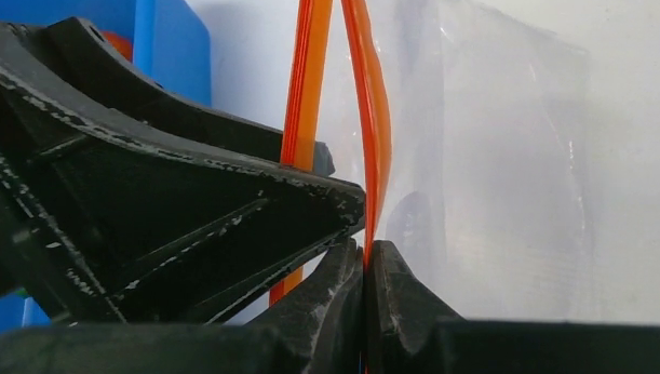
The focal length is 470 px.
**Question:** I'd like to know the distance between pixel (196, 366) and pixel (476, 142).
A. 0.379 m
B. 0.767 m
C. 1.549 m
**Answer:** A

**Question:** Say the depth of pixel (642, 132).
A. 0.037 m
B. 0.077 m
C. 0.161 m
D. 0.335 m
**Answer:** D

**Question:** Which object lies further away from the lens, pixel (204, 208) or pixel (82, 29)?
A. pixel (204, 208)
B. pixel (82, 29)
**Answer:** B

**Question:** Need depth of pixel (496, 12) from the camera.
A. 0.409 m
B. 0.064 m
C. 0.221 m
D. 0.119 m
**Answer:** A

